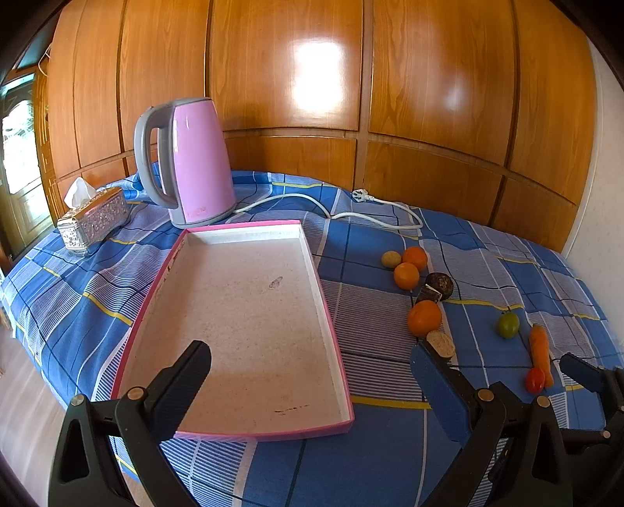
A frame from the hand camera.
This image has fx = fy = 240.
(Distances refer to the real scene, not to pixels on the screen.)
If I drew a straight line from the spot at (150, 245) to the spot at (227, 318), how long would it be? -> About 24.3cm.
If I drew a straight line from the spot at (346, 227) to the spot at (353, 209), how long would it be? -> About 11.8cm.
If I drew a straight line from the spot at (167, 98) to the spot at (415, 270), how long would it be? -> About 72.6cm.
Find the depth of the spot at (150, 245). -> I'd estimate 35.0cm.
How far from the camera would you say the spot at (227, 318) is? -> Depth: 23.5cm.
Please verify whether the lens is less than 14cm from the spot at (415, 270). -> Nope.
